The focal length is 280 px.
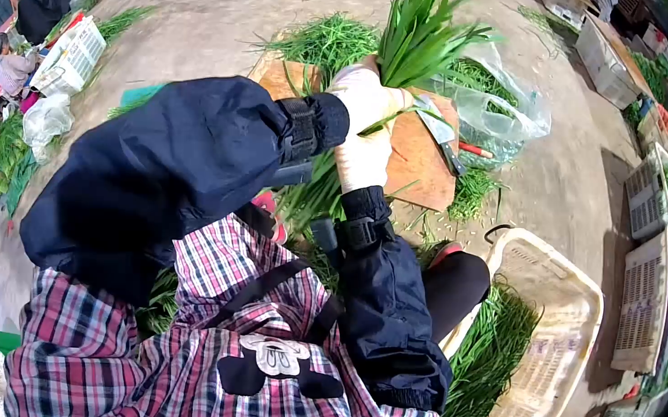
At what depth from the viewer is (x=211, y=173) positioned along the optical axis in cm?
17.7

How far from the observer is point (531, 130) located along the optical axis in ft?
2.00

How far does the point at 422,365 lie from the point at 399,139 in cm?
54.8

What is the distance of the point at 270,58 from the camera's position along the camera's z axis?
1180 millimetres

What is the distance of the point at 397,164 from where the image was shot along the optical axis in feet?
2.18

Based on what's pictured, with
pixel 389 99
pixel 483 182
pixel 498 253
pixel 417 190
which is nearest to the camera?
pixel 389 99

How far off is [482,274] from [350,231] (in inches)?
11.10

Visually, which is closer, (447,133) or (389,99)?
(389,99)

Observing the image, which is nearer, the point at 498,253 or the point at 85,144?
the point at 85,144

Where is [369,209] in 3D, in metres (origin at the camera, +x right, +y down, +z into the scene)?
(0.039, 0.002, 0.308)

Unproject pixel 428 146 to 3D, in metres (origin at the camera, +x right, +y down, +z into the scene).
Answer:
(0.245, -0.156, 0.676)

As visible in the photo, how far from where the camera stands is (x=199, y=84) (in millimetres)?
172

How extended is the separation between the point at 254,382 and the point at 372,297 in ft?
0.50

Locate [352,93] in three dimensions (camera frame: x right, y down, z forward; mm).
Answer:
(19, -109, 250)

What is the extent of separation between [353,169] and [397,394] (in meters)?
0.25

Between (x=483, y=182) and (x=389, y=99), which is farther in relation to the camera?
(x=483, y=182)

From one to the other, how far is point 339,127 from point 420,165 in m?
0.47

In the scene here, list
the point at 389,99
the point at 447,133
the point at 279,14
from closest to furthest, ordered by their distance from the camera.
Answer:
1. the point at 389,99
2. the point at 447,133
3. the point at 279,14

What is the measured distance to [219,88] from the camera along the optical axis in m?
0.17

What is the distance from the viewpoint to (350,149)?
0.31m

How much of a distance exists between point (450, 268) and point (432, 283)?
0.04m

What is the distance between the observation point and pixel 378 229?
12.20 inches

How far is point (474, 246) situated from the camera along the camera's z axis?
2.871 feet
